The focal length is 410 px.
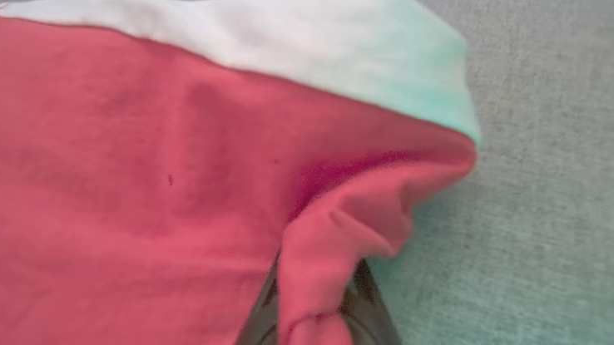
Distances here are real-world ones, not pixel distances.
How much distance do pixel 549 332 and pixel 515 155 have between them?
5.0 centimetres

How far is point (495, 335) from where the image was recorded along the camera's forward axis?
0.086 meters

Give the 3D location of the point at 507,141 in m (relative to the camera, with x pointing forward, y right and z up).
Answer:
(0.118, 0.058, 0.009)

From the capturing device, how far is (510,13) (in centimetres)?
16.2

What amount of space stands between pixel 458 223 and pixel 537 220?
0.76 inches

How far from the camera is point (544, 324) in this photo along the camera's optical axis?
0.280ft

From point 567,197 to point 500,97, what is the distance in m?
0.041

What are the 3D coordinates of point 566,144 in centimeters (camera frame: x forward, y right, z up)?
(11.5, 7.3, 0.8)

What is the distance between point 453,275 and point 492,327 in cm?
1.4

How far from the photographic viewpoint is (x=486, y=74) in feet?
0.454

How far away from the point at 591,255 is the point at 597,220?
0.034 feet

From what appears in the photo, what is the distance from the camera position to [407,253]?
0.330 feet

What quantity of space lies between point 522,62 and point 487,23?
0.090ft

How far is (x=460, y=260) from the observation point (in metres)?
0.097

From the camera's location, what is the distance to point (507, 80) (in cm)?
13.5

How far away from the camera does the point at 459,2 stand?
172mm

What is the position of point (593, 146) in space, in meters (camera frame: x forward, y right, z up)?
(0.113, 0.080, 0.007)

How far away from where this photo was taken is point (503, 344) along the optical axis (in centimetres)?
8.4
